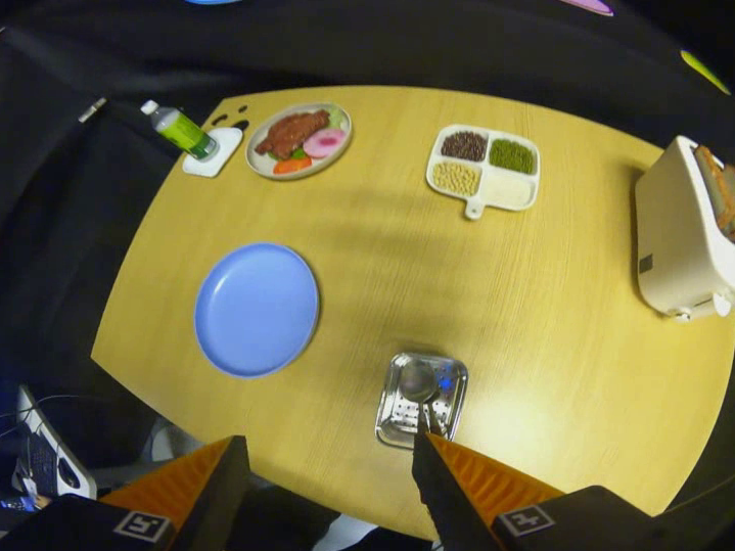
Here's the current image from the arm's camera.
From the viewpoint of this photo, the round wooden table located at (487, 273) is 40.1 centimeters away.
Seen from the camera, of the point at (237, 215) and the blue plate located at (257, 308) the further one is the point at (237, 215).
The photo places the point at (166, 257) at a depth of 54.3 centimeters.
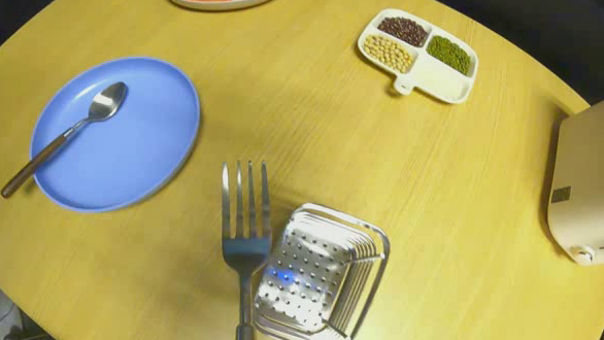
From the viewpoint of this photo, the blue plate located at (140, 146) is 32.5 centimeters away.
Seen from the camera, of the spoon located at (68, 136) and the point at (460, 33) the further one is the point at (460, 33).
The photo places the wooden table located at (490, 302) at a depth of 30.4 centimeters.
